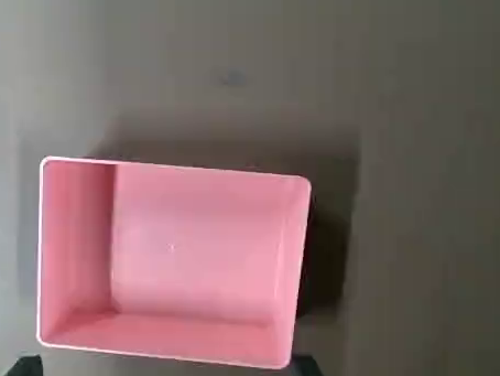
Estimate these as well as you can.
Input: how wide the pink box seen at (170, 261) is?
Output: 32.2 centimetres.
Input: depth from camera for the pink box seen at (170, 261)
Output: 61.5 centimetres.
